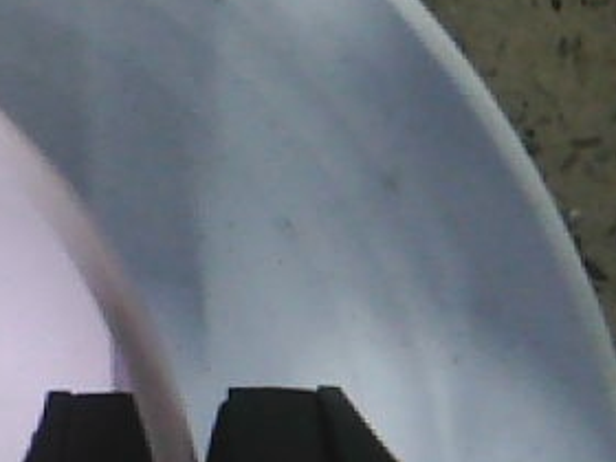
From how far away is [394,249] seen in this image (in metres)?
0.148

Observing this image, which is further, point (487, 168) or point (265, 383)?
point (265, 383)

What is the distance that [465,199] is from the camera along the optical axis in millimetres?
138

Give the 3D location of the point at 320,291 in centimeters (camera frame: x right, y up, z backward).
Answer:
(0.2, -0.8, -15.4)

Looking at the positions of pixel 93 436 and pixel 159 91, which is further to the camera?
pixel 159 91

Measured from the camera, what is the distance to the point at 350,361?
154 mm

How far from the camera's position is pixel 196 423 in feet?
0.495

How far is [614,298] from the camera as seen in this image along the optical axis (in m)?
0.156

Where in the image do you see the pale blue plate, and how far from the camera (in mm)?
(370,196), 147 mm

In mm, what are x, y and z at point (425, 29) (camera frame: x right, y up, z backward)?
(14, 24, -132)

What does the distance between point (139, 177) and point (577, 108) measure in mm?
62

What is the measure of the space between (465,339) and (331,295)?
0.020 m

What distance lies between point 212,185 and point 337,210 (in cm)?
1.8

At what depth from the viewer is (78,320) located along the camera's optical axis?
0.456 ft

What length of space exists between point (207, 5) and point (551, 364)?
64 mm

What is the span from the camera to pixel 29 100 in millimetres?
157

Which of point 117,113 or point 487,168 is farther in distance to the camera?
point 117,113

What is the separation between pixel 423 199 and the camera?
0.142m
